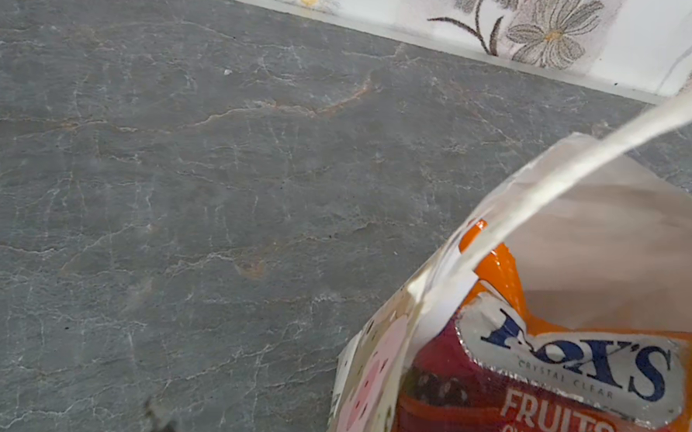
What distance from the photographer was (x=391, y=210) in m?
0.442

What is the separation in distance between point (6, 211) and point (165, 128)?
4.77 inches

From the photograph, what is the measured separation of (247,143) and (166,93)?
82 mm

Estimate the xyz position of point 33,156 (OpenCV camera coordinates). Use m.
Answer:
(-0.228, -0.043, 0.392)

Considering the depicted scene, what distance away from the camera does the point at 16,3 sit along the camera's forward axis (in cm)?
45.2

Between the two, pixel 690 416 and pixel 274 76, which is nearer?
pixel 690 416

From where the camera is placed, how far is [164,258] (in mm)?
379

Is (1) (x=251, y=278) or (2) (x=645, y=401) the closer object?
(2) (x=645, y=401)

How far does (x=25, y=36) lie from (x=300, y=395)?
14.05 inches

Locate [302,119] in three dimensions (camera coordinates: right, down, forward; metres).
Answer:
(-0.037, -0.083, 0.466)

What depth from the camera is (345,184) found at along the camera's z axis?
1.458ft

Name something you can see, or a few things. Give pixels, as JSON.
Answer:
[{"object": "handle", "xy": [660, 117]}]

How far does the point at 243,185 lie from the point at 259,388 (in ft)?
0.478

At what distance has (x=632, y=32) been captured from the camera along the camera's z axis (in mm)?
573

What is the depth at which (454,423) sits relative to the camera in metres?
0.208

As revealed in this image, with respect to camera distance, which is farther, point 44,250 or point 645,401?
point 44,250

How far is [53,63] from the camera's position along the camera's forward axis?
0.434 m

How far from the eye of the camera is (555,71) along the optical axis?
60.7 cm
